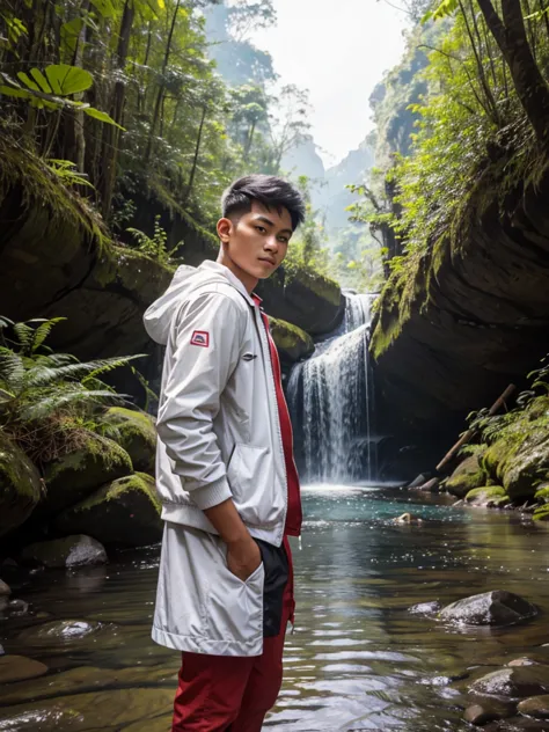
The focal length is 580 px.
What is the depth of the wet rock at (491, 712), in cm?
241.0
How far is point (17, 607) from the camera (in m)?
4.17
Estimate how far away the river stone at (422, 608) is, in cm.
410.2
